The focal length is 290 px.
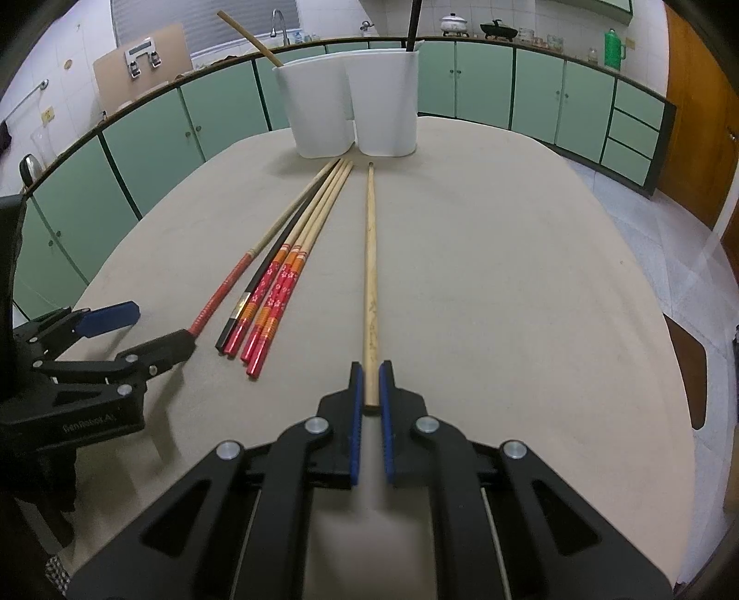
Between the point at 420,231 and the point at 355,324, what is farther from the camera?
the point at 420,231

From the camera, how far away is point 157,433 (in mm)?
112

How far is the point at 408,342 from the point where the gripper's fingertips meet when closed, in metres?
0.026

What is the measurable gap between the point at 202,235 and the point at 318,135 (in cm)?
16.6

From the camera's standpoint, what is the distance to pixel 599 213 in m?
0.197

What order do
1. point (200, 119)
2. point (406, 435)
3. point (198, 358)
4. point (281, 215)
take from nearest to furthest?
point (406, 435) → point (198, 358) → point (281, 215) → point (200, 119)

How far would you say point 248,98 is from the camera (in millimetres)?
1127

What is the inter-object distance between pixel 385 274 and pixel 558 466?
140 mm

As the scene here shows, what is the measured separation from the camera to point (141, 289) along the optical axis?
19.1 centimetres

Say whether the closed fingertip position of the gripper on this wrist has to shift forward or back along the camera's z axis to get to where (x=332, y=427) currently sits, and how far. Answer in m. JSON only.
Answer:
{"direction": "back", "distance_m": 0.051}

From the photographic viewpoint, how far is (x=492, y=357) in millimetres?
126

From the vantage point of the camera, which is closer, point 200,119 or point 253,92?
point 200,119

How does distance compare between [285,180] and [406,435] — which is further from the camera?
[285,180]

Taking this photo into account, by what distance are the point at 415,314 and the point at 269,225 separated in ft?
0.473

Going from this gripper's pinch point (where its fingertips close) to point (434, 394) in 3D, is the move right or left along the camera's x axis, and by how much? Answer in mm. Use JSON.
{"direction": "right", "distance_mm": 27}

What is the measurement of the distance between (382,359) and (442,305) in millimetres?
45

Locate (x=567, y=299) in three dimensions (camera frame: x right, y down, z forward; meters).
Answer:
(0.119, -0.002, 0.141)

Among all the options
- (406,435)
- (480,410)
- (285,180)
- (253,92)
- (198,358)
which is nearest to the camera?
(406,435)

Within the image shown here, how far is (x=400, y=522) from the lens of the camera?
3.34 inches

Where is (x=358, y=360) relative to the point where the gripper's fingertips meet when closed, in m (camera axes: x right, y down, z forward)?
(-0.007, -0.009, 0.005)

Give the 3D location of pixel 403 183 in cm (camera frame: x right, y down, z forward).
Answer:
(3.0, -10.7, 23.8)

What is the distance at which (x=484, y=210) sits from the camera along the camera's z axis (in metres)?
0.203

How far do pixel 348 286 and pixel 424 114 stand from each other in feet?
8.293

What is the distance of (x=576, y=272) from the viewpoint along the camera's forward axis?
0.506ft

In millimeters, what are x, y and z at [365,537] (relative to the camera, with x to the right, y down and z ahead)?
(-2, 91, 82)

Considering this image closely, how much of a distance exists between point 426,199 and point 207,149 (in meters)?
1.457

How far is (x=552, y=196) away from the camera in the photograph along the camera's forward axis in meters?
0.214
